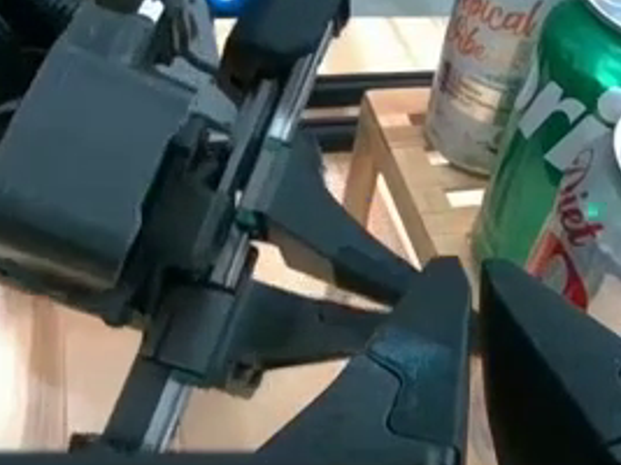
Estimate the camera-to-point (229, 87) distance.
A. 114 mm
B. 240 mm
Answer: B
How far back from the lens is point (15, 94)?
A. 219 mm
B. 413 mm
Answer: A
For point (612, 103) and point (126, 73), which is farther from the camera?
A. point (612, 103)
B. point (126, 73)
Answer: A
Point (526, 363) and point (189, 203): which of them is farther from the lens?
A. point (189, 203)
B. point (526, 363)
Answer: A
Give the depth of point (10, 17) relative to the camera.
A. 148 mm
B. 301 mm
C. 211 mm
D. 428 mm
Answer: C
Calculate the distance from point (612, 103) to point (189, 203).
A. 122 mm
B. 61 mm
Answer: A
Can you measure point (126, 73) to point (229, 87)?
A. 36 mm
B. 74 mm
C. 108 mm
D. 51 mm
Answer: B
